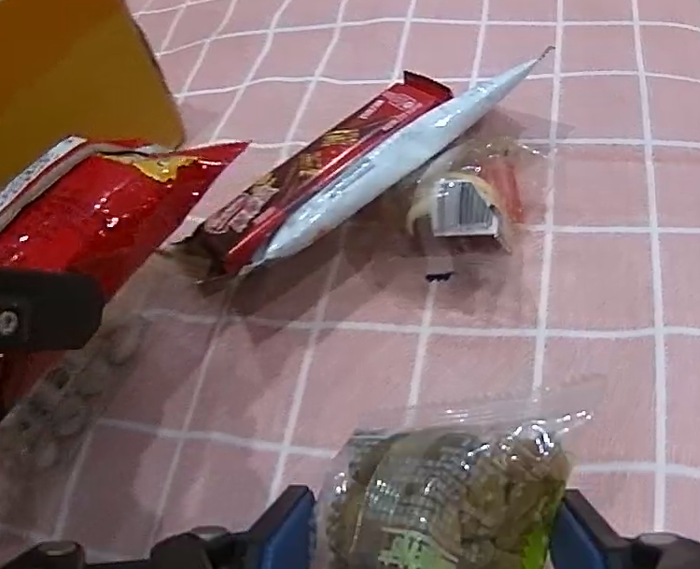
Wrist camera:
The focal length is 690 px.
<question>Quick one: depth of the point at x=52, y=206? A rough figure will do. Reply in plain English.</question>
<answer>The depth is 7 inches.</answer>
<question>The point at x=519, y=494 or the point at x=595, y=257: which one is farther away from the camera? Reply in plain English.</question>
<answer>the point at x=595, y=257</answer>
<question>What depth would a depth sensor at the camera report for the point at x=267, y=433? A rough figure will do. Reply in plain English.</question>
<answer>Roughly 9 inches from the viewpoint.</answer>
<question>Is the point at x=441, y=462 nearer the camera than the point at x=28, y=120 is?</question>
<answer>yep</answer>
